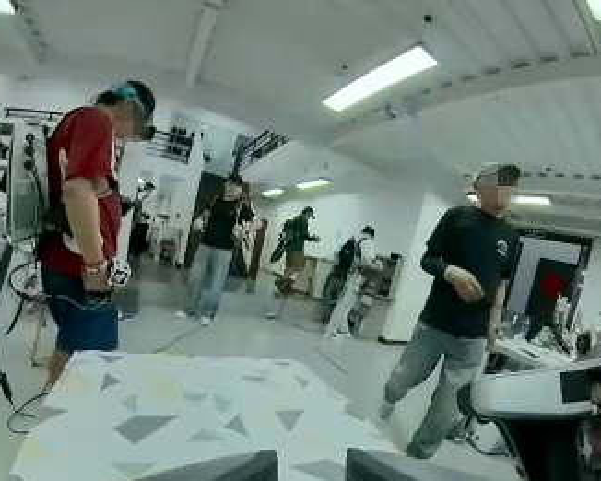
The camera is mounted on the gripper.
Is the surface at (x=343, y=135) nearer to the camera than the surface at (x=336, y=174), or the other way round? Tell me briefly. It looks like the surface at (x=343, y=135) is nearer.
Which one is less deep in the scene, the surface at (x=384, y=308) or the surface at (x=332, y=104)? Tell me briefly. It looks like the surface at (x=332, y=104) is nearer.
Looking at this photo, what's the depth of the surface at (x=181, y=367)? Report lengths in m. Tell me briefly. Looks like 0.65m.
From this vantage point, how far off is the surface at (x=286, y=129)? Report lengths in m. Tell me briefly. Roughly 4.03m from the viewpoint.
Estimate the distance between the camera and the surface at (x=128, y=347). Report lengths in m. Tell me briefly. Estimated at 2.00m.
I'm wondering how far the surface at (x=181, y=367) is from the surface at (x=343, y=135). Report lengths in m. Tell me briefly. Straight line: 3.81m.
